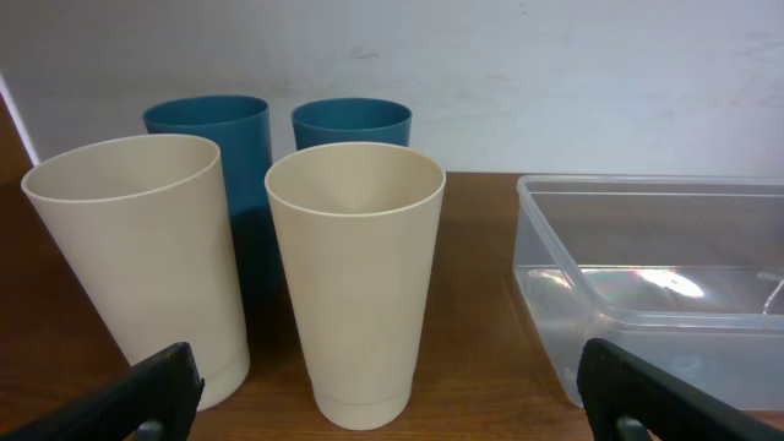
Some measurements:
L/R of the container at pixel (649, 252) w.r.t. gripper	right
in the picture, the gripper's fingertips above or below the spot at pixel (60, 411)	above
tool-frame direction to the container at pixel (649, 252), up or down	down
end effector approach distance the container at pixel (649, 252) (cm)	28
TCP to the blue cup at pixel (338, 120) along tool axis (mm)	262
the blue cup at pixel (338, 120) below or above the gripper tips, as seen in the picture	above
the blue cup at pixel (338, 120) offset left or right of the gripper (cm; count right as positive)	-5
